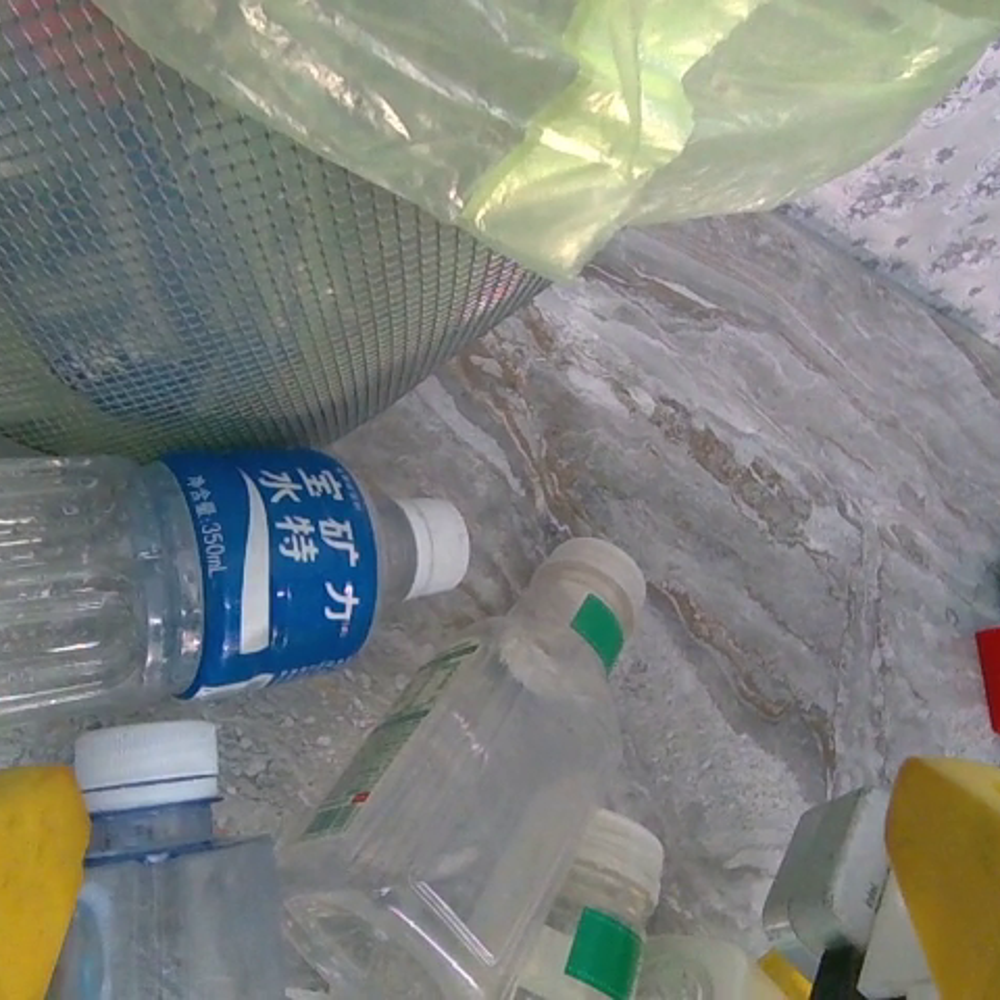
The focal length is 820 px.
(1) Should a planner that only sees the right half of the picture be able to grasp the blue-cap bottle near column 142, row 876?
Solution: no
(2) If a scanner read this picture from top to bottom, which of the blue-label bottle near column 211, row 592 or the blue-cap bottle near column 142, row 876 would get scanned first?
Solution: the blue-label bottle
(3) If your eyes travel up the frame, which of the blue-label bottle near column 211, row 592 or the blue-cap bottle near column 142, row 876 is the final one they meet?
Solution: the blue-label bottle
